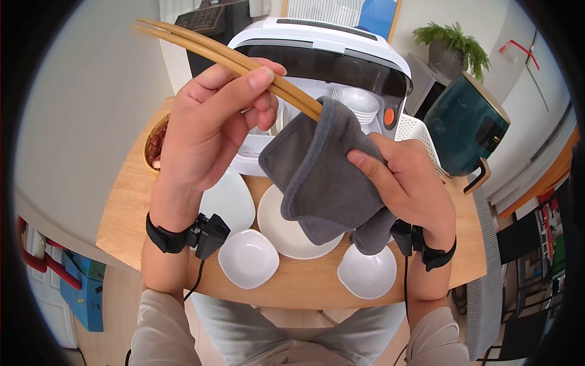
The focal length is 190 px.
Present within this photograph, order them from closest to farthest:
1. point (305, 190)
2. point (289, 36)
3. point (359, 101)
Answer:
point (305, 190) → point (289, 36) → point (359, 101)

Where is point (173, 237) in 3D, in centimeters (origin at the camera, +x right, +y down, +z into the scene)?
(-13.8, 5.4, 16.7)

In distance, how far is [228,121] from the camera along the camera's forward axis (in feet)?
0.487

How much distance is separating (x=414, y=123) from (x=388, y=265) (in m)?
0.412

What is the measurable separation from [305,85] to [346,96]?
0.124m

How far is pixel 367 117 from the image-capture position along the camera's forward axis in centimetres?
42.9

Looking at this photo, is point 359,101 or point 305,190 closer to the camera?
point 305,190

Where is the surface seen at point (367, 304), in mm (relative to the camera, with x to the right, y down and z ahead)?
(134, 232, 303)

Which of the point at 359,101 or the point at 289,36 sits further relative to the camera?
the point at 359,101

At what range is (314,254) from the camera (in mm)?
335

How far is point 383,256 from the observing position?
0.312 meters

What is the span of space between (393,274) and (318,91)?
479mm

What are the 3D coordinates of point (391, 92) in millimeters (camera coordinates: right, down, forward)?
(259, -268, 433)

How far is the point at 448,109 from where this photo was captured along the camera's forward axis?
0.366 metres

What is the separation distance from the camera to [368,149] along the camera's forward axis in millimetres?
147

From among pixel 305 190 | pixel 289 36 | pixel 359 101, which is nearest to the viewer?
pixel 305 190

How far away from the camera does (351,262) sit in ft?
0.984

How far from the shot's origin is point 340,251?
0.347 meters

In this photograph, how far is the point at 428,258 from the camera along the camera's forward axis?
0.186 meters

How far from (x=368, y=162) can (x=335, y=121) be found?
0.172ft

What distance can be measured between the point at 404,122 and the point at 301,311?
103.3cm

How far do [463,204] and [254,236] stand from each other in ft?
2.017
